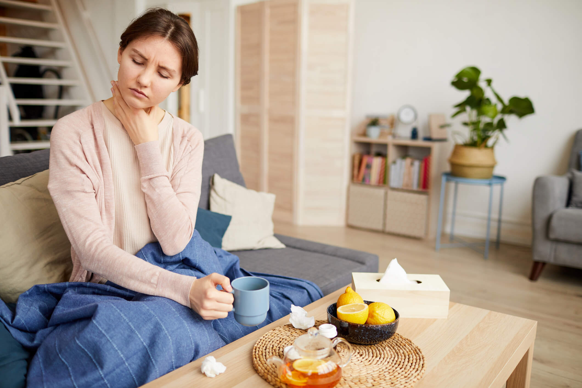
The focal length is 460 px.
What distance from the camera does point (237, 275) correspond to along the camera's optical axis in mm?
1468

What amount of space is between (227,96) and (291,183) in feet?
3.66

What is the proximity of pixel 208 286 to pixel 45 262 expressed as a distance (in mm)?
578

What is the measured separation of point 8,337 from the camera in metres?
1.08

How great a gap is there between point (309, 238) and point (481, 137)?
5.10 ft

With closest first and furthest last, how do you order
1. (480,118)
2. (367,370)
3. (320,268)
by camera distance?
(367,370) → (320,268) → (480,118)

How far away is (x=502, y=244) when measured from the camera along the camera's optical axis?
3.78m

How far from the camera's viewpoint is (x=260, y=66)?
14.1ft

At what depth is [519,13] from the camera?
3.57 m

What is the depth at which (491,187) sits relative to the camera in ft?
11.3

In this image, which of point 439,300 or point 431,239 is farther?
point 431,239

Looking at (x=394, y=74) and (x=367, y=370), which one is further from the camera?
(x=394, y=74)

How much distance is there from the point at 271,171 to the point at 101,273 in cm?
332

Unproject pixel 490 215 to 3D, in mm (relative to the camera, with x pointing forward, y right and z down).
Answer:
(3713, 1621, 173)

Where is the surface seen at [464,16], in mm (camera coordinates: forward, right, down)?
(3799, 1446, -1472)

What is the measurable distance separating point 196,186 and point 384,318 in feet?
2.07

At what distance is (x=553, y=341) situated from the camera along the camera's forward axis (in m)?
2.14

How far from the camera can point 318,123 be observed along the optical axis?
414 cm

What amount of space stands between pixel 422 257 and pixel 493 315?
207 centimetres

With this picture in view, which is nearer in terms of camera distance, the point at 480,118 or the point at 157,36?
the point at 157,36

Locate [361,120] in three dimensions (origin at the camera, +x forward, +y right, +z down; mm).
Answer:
(4504, 695, -726)

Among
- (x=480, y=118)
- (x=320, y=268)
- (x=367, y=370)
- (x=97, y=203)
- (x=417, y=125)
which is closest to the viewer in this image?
(x=367, y=370)

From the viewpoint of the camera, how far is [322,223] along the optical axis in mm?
4285
